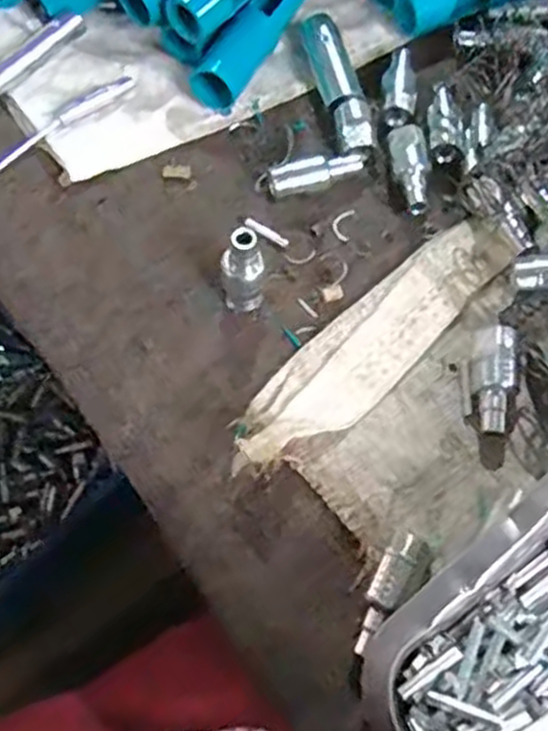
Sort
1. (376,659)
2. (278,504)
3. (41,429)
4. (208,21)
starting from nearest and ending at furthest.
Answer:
(376,659) < (278,504) < (208,21) < (41,429)

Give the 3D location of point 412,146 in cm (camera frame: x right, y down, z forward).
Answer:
(7.6, -12.1, 40.4)

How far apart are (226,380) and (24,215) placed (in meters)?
0.156

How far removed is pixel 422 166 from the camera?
0.402m

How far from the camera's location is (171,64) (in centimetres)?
45.7

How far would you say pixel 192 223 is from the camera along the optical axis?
1.342ft

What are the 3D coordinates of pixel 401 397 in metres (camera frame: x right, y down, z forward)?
(0.062, 0.015, 0.362)

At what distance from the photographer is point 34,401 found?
0.991 metres

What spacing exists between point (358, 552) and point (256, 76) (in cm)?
28.5

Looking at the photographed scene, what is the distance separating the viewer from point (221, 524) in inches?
13.51

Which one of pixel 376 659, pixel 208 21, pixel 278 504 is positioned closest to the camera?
pixel 376 659

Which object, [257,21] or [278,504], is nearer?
[278,504]

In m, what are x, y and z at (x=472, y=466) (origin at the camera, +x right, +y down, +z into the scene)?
(0.091, 0.046, 0.345)

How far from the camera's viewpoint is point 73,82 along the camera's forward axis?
45.1cm

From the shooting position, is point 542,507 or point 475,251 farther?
point 475,251

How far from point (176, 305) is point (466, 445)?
162 millimetres

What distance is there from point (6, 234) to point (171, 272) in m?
0.099

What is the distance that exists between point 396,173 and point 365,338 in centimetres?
9.8

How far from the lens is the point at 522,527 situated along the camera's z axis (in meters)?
0.292

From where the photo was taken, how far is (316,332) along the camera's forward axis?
378 mm

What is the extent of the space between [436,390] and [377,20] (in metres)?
0.260

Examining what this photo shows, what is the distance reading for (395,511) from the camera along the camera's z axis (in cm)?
33.7

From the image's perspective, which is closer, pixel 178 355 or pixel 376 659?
pixel 376 659
